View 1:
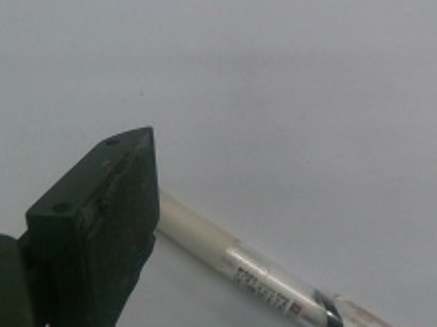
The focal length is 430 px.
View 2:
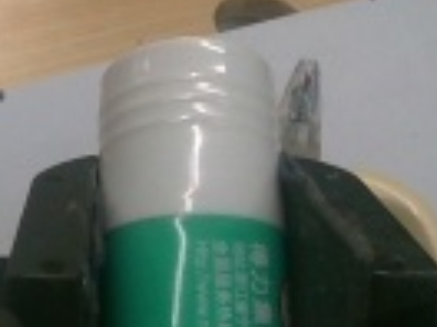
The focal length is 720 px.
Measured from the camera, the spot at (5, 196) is 0.27 m away.
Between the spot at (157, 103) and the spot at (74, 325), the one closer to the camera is the spot at (74, 325).
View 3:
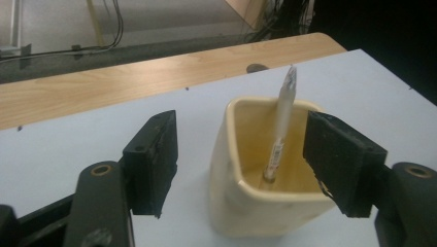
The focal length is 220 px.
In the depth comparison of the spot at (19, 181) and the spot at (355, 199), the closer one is the spot at (355, 199).
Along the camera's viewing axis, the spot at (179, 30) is 1.65 m out.
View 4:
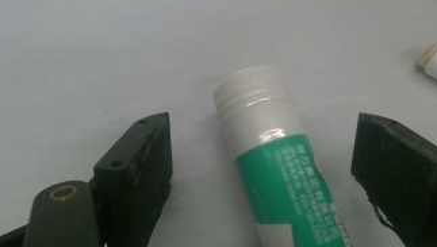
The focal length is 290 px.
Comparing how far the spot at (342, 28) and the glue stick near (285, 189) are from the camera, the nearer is the glue stick near (285, 189).
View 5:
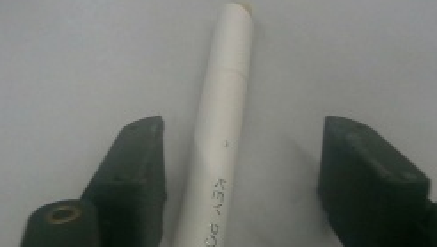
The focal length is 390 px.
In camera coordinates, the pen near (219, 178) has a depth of 0.09 m.
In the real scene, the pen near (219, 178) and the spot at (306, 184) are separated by 0.03 m, point to point.
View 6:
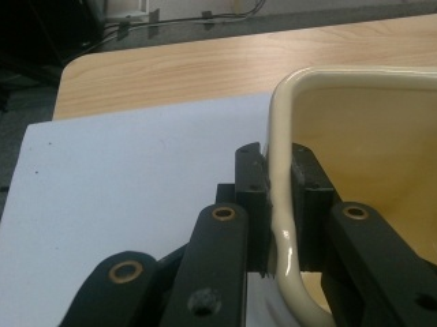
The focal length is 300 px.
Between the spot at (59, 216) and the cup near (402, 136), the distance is 0.21 m.
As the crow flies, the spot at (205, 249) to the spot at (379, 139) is 0.13 m.
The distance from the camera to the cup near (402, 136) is 0.15 m.
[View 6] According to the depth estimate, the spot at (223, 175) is 0.20 m from the camera.
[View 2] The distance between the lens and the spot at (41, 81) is 0.31 m.
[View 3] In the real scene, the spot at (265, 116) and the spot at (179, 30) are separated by 1.65 m, point to point.
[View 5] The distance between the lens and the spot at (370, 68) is 0.13 m.
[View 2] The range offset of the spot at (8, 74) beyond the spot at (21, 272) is 0.26 m.
